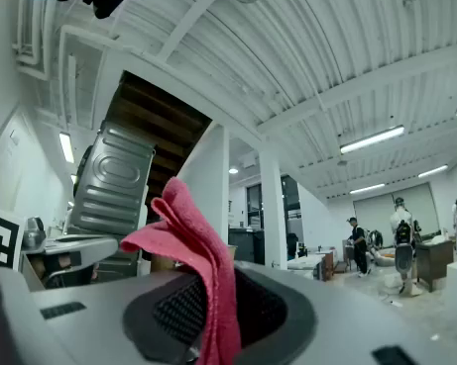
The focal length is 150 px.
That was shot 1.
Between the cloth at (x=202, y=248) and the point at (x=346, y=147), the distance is 9.9 ft.
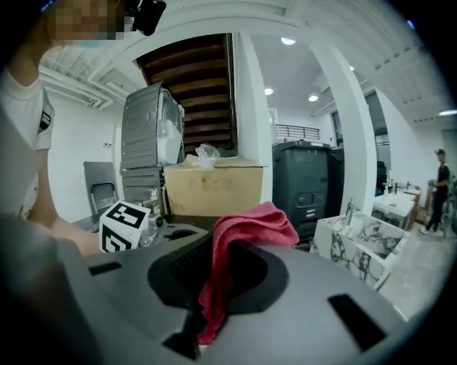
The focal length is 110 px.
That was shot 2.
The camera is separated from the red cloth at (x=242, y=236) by 0.3 ft.
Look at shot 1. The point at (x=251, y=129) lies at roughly 7.0 ft from the camera.
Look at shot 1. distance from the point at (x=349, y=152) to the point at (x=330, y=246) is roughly 11.2 ft
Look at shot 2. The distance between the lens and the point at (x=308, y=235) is 2.6 ft.
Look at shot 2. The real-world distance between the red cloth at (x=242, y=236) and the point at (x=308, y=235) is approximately 3.8 ft.
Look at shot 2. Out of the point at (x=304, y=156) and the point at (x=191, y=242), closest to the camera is the point at (x=191, y=242).
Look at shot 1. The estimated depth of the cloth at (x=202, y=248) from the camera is 0.3 ft.
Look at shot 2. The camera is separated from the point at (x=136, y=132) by 2.6 ft.
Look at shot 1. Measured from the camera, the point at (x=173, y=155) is 7.2 ft away.
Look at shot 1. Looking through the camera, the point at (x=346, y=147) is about 7.2 ft away.
